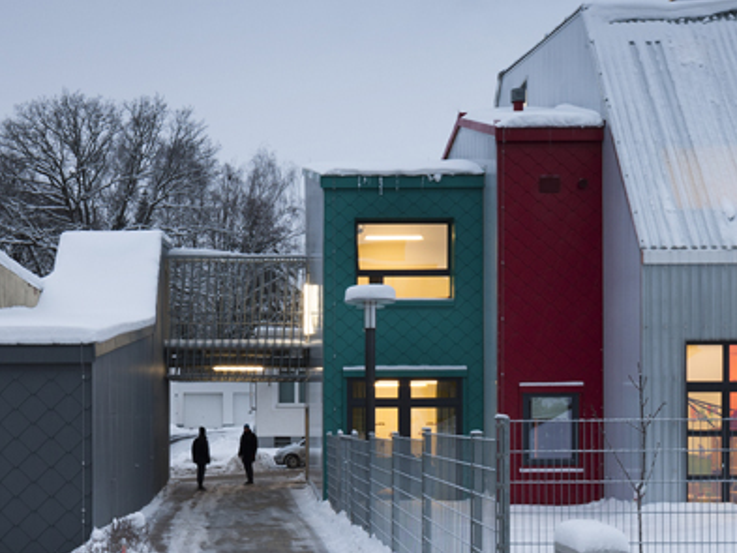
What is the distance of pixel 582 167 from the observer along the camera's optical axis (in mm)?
21138

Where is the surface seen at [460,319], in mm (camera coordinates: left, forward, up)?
(-1790, 22792, -830)

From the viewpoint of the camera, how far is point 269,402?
38.9 meters

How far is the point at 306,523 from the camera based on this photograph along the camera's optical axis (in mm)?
19888

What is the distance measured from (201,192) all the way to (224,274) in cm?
2213

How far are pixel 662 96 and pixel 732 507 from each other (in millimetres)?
12968

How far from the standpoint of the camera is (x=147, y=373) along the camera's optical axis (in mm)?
22621

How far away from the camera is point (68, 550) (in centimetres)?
1445

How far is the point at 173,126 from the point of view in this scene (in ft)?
165

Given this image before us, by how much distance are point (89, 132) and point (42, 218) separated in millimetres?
4086

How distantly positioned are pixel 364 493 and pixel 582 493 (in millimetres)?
3148

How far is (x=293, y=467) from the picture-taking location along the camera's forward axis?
37.6 metres

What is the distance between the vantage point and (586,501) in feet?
55.4

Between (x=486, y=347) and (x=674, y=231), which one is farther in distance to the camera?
(x=486, y=347)

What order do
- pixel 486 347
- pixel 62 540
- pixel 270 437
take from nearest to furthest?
1. pixel 62 540
2. pixel 486 347
3. pixel 270 437

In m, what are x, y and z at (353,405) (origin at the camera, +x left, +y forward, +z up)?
(0.30, 23.31, -2.55)

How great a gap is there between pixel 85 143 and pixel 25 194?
122 inches

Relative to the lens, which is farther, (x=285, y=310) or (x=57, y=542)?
(x=285, y=310)

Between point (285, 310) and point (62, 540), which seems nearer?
point (62, 540)

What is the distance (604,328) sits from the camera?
69.8ft

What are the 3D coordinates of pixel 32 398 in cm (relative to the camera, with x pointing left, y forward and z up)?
(411, 1451, -148)

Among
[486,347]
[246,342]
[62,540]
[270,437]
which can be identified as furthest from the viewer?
[270,437]

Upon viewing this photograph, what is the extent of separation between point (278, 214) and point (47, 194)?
62.1 feet
